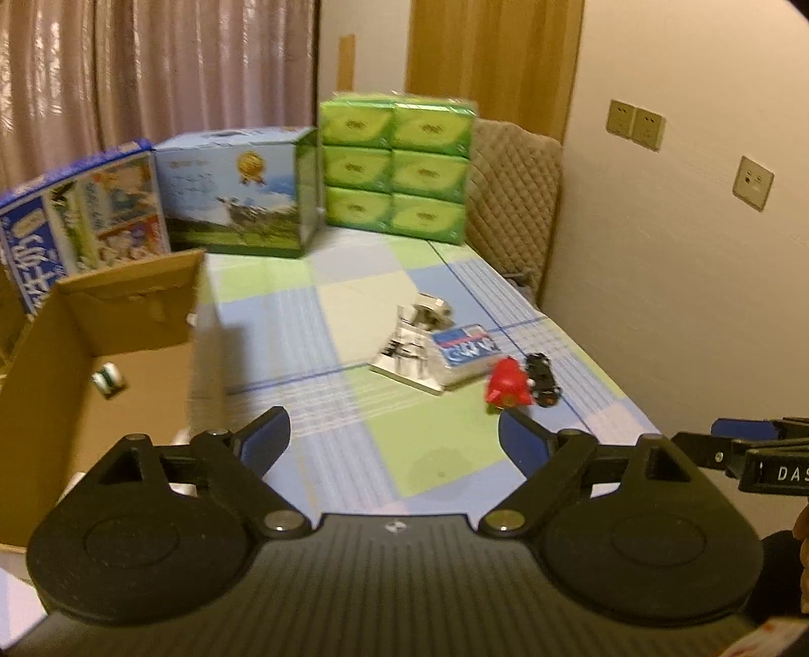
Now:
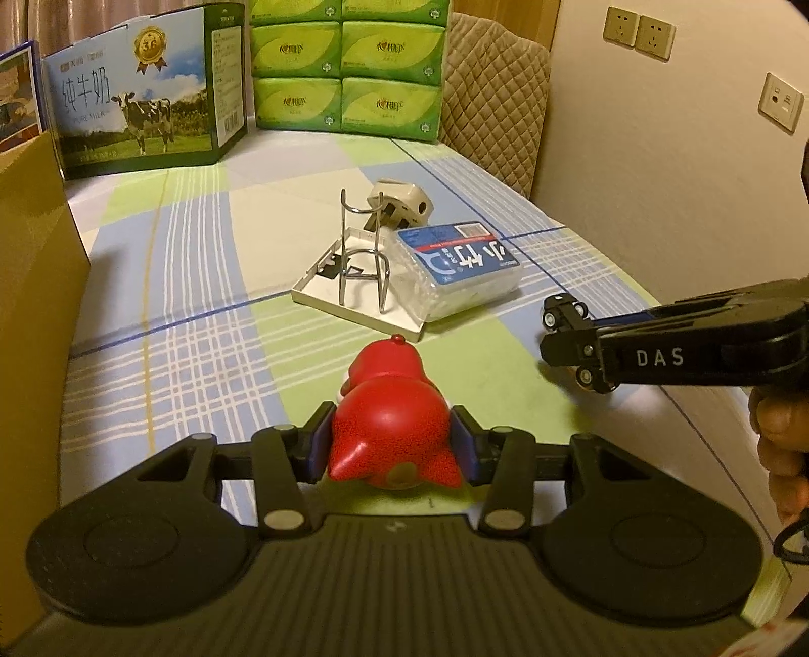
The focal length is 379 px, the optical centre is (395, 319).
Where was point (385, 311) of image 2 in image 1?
[422, 378]
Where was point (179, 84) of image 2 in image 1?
[275, 199]
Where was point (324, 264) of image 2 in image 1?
[387, 348]
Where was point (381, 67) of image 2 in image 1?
[421, 188]
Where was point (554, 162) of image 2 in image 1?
[565, 239]
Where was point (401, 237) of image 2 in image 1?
[432, 337]
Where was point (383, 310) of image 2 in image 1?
[421, 377]
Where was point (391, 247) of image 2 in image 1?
[427, 340]
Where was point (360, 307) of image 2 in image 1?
[408, 375]
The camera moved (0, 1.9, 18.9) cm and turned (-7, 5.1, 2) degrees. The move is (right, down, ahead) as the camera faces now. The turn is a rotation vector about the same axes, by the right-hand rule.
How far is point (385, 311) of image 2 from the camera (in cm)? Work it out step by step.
Match in image 1: (422, 378)
Lens distortion: small
Without the rotation = (422, 378) rotated by (7, -5.1, -2) degrees = (389, 331)
Parallax in y = 331 - 311 = 20 px
Pixels from centre = 331 - 319 = 12 px
Depth = (focal length × move down - pixels from centre × move ahead) / parallax = (379 × 1.9 - 12 × 18.9) / 20 = (720.1 - 226.8) / 20 = 493.3 / 20 = 24.7 cm
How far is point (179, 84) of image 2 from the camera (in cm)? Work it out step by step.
Match in image 1: (275, 199)
Lens distortion: too large to triangulate
Estimated depth ≈ 30.6 cm
